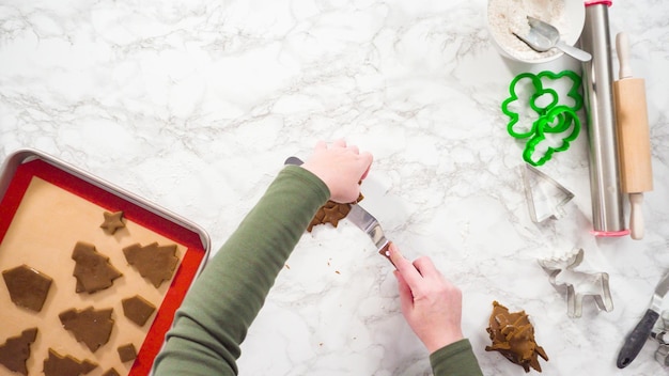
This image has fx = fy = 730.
Compute the depth of the metal cookie cutter near (578, 282) in camera coordinates. (in cm) Leave out the unit.
=> 121.3
Give me the direct distance from the metal cookie cutter near (578, 282) to the wooden rolling pin near (633, 136). (in cm) Leave out the unit.
=> 25.4
How far is it from the surface at (171, 138) over to the metal scoop near (549, 40), in cm? Leave out the unit.
=> 61.9
From where this photo was taken, how far away is the metal scoop, in cm? Leave out the unit.
=> 114.2
